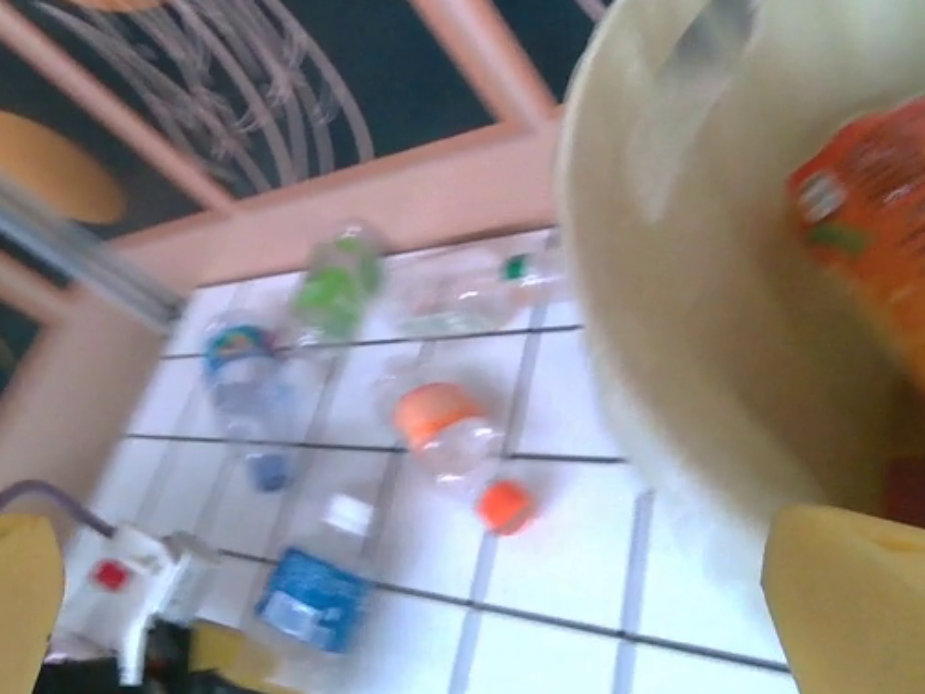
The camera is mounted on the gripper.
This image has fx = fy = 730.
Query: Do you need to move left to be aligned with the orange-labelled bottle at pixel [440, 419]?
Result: no
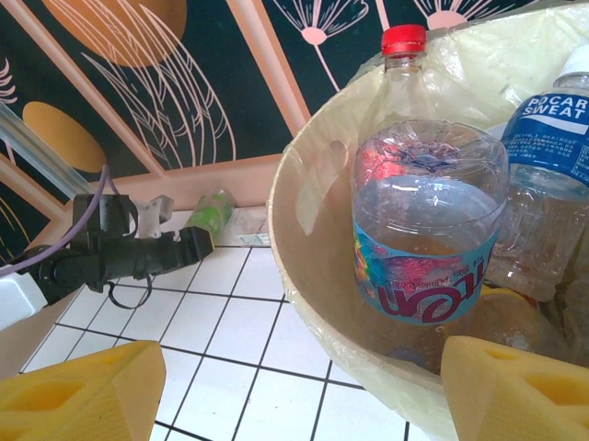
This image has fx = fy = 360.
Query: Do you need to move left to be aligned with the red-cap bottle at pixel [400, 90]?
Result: no
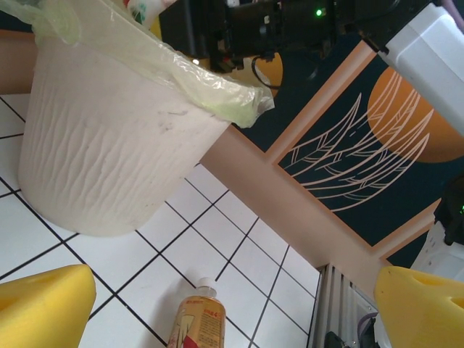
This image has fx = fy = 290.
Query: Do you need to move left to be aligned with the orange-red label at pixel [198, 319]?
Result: yes
